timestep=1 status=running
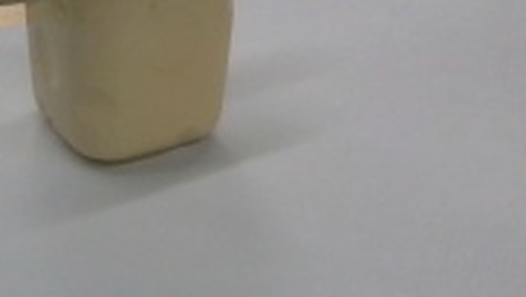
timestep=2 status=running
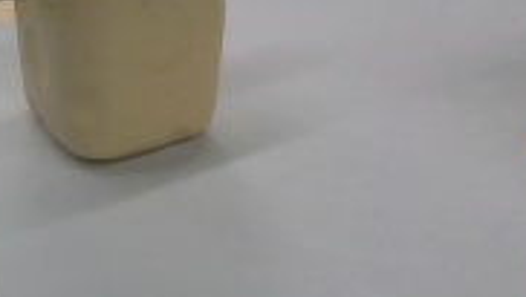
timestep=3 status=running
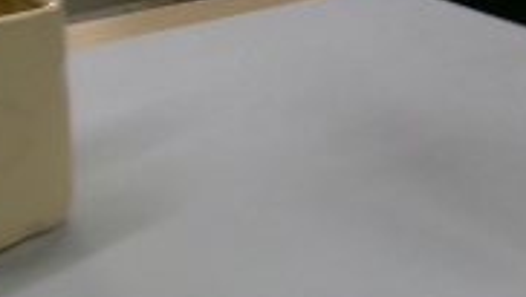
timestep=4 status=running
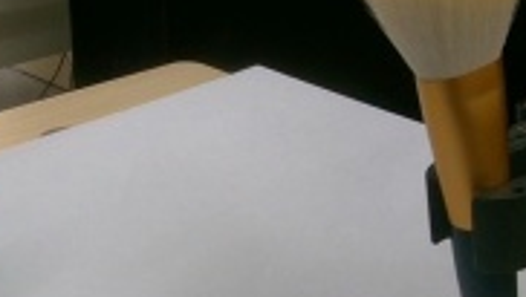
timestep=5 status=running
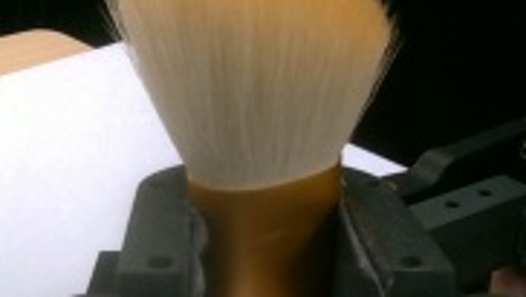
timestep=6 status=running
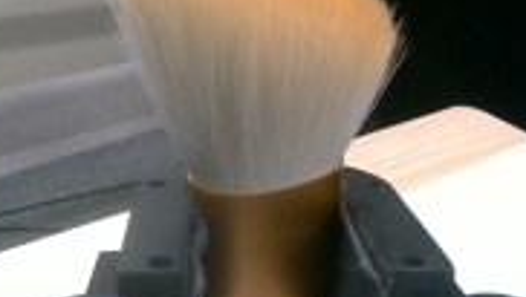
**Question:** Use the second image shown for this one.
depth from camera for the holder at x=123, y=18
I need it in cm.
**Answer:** Close to 25.2 centimetres.

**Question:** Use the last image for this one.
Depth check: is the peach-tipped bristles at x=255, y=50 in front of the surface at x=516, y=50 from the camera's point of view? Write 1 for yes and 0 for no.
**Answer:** 1

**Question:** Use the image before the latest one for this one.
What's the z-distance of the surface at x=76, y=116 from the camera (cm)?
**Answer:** The camera is 46.1 centimetres from the surface at x=76, y=116.

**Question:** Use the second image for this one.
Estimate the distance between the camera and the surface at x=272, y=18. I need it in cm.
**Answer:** Approximately 48.0 centimetres.

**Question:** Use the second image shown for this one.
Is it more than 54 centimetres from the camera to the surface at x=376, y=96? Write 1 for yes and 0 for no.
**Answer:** 0

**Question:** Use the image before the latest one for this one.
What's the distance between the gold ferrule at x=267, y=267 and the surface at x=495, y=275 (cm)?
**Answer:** About 10.1 centimetres apart.

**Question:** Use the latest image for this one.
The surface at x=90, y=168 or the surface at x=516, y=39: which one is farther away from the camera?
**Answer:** It would be the surface at x=90, y=168.

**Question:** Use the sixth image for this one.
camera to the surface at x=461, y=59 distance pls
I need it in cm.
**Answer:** Its depth is about 137.7 centimetres.

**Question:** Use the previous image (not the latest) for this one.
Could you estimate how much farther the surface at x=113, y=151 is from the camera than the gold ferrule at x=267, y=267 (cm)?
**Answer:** I'd say 34.9 centimetres.

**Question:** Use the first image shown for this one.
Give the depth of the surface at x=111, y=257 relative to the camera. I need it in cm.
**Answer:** I'd say 24.3 centimetres.

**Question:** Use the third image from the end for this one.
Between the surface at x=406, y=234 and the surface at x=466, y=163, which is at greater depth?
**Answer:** The surface at x=406, y=234 is the more distant one.

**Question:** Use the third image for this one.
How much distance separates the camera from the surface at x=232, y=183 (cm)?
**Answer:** It's roughly 34.4 centimetres from the lens.

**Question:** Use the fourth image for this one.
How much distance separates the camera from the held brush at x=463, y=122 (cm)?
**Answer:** I'd estimate 16.4 centimetres.

